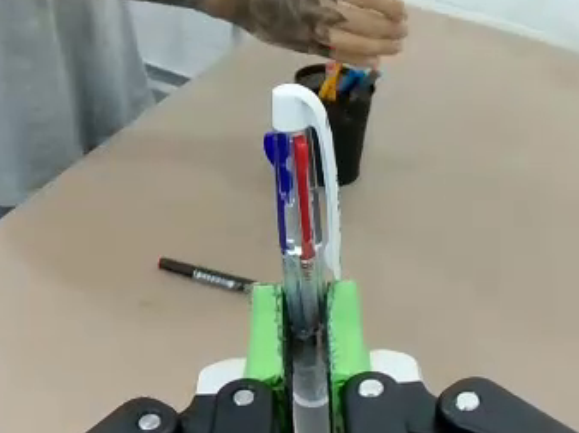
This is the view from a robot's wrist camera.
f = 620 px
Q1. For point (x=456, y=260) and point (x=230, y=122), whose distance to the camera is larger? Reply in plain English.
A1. Seen from the camera, of point (x=456, y=260) and point (x=230, y=122) the further one is point (x=230, y=122).

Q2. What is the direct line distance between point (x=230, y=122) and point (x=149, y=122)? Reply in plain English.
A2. In the real scene, point (x=230, y=122) and point (x=149, y=122) are separated by 9.1 centimeters, point to point.

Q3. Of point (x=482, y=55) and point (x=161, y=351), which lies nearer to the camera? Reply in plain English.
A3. Of point (x=161, y=351) and point (x=482, y=55), the one nearer the lens is point (x=161, y=351).

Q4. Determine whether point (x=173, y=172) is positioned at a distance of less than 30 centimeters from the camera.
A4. no

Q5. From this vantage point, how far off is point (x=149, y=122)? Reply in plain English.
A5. The camera sees point (x=149, y=122) at a depth of 67.1 centimeters.

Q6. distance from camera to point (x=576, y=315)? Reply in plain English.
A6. Seen from the camera, point (x=576, y=315) lies at a depth of 50.3 centimeters.

